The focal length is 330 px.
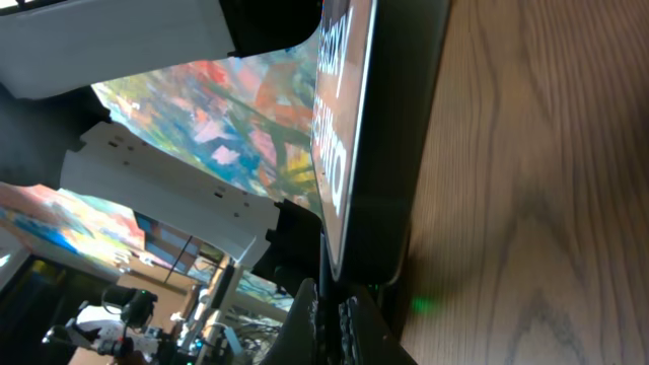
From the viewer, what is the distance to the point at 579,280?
0.219m

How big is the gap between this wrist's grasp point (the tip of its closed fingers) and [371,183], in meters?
0.063

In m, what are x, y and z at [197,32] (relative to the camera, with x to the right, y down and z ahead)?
(-0.080, -0.095, 0.210)

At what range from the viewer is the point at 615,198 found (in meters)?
0.222

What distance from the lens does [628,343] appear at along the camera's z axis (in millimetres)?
183

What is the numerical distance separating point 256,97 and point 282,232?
77.0 centimetres

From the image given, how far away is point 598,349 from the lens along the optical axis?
7.62 inches

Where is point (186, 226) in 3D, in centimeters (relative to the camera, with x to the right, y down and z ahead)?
(-13.2, 4.5, 31.9)

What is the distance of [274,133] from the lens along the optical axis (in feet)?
3.739

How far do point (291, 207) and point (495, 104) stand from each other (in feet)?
0.877

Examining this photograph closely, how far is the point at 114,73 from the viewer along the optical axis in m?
0.231

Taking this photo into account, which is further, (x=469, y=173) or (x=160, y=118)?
(x=160, y=118)

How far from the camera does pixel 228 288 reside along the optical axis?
1.498 meters

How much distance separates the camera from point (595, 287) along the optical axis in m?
0.209

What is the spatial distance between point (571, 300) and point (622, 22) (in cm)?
24.2

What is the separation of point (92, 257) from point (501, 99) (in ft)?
13.599

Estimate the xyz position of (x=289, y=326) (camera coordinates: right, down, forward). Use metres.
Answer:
(-0.007, 0.031, 0.069)

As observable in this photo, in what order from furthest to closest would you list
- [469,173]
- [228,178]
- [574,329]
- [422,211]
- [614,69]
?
[228,178] → [422,211] → [469,173] → [614,69] → [574,329]

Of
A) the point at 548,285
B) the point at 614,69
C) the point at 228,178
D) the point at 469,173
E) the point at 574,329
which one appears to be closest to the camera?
the point at 574,329

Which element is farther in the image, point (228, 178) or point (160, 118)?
point (228, 178)

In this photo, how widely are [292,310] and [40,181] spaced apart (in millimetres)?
307

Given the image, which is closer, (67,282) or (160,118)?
(160,118)

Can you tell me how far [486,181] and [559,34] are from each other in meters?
0.171

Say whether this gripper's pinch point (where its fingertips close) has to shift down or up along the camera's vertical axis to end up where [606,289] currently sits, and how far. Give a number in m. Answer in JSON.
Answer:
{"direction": "down", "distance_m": 0.033}

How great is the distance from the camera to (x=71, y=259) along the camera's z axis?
12.307 ft

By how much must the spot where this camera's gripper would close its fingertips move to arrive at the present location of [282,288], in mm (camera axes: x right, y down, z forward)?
(-40, 76, 242)

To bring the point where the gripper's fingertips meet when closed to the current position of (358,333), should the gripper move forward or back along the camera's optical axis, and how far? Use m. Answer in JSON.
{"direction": "back", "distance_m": 0.028}
